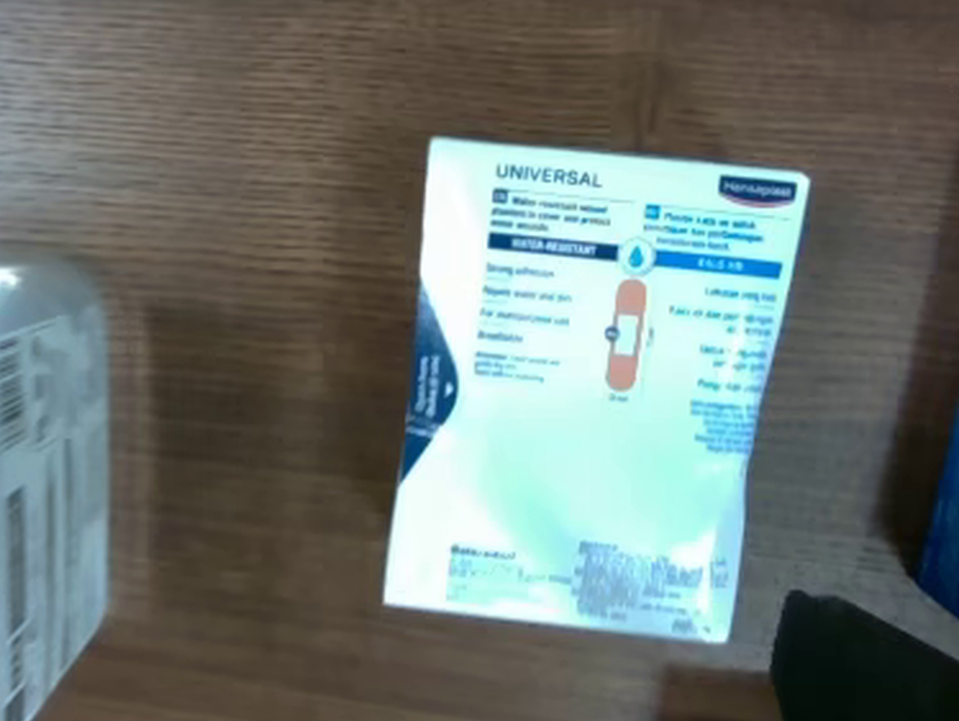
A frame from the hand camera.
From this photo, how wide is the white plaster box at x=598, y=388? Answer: 7.4 centimeters
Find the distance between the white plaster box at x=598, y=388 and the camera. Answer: 17.9 centimeters
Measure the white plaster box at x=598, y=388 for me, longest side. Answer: 10.6 centimeters
